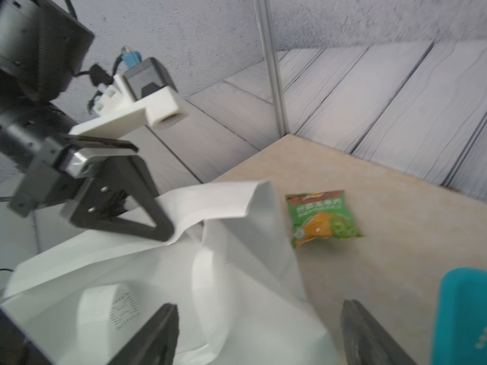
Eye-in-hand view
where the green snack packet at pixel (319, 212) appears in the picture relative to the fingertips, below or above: above
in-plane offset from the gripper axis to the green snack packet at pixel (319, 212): right: 0.117 m, then down: 0.149 m
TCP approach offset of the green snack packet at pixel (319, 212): 0.288 m
